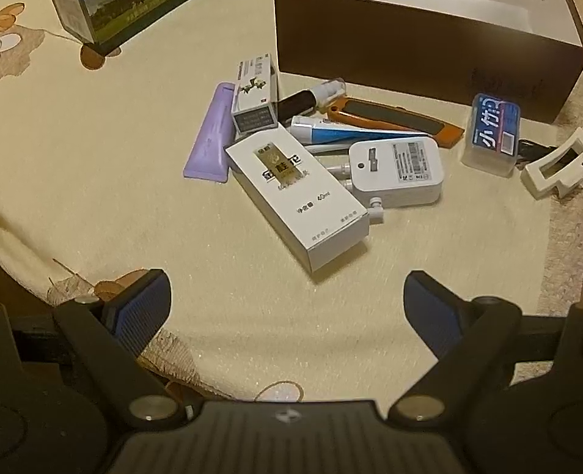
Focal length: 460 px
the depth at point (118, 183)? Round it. The depth of point (118, 183) is 18 in.
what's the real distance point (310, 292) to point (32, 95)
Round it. The distance separating point (310, 292) and point (32, 95) is roughly 18 in.
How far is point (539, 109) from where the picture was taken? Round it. The camera is separated from point (539, 109) by 18 in.
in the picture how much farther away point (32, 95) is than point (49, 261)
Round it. Along the optical axis, point (32, 95) is offset behind point (49, 261) by 4 in.
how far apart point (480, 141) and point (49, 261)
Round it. In the real scene, point (480, 141) and point (49, 261) are separated by 18 in, point to point.
